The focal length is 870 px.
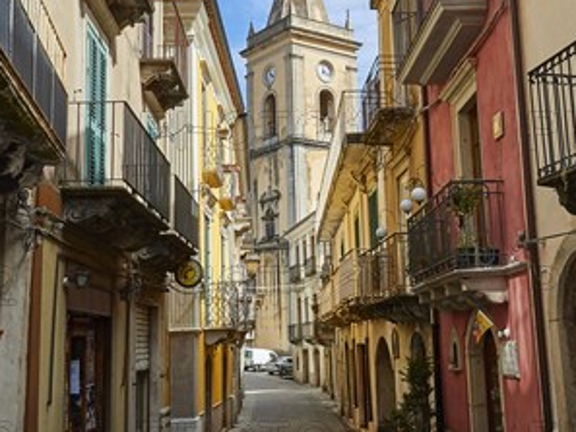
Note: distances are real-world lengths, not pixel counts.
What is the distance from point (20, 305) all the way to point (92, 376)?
419 centimetres

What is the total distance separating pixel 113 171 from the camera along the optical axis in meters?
12.2

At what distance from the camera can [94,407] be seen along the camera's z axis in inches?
509

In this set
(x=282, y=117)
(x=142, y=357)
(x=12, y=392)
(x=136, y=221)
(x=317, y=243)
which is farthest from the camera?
(x=282, y=117)

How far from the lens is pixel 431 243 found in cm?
1231

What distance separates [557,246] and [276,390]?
133ft

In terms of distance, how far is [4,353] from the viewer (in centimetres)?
856

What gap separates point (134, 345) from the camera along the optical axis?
50.2 feet

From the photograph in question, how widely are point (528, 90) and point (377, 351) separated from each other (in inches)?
524

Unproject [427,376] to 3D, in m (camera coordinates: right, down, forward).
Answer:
(2.33, 2.68, 14.45)

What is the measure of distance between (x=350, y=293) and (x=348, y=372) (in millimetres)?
5509

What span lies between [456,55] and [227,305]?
46.2 ft

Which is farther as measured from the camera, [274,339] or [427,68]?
[274,339]

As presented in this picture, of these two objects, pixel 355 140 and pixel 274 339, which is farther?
pixel 274 339

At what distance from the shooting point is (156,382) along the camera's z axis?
17008 mm

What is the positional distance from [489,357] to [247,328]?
19572 mm

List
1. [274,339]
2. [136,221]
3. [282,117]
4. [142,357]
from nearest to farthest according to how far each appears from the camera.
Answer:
[136,221] → [142,357] → [282,117] → [274,339]

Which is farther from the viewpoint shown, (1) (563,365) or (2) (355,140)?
(2) (355,140)

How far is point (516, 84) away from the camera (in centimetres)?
961

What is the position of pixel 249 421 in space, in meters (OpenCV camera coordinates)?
(-1.27, 6.84, 29.29)

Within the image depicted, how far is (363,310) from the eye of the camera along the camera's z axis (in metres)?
20.1

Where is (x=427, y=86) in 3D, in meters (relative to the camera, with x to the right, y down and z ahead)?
(2.33, -2.17, 14.32)

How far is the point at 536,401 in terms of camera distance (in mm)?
9492
